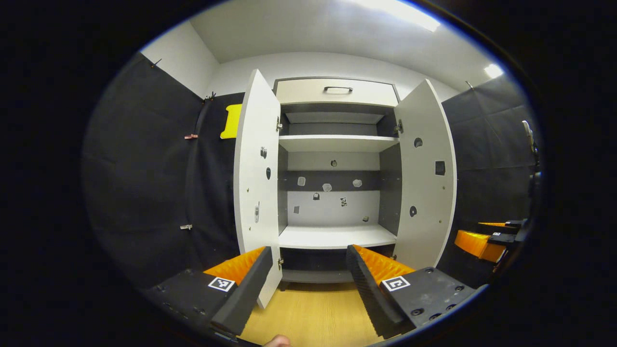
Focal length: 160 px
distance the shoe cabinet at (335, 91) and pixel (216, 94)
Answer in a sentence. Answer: Measured in 3D, the distance from the shoe cabinet at (335, 91) to pixel (216, 94) is 1.144 m.
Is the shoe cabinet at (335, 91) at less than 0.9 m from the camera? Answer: yes
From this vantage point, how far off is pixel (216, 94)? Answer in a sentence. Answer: The z-distance from the camera to pixel (216, 94) is 1.023 m.
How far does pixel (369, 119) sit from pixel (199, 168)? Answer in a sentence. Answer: Taking depth into account, pixel (199, 168) and pixel (369, 119) are 1.142 m apart.
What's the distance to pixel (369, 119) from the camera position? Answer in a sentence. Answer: Pixel (369, 119) lies at roughly 0.700 m from the camera.
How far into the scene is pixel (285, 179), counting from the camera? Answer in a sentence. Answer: From the lens, pixel (285, 179) is about 0.764 m away.
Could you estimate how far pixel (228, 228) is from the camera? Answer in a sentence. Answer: Pixel (228, 228) is at a depth of 0.906 m.
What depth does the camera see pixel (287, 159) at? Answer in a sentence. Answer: From the lens, pixel (287, 159) is about 0.798 m away.
